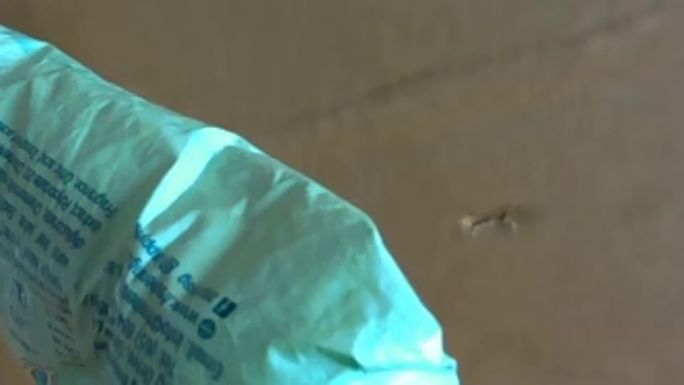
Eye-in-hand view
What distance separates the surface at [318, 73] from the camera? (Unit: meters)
About 0.199 metres.
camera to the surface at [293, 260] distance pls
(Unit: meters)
About 0.078 metres.
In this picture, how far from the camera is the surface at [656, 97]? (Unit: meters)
About 0.179 metres.
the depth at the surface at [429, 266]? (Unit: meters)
About 0.215 metres.
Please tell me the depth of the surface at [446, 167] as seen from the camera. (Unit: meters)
About 0.201 metres.
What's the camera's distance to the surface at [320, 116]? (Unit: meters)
About 0.204 metres.
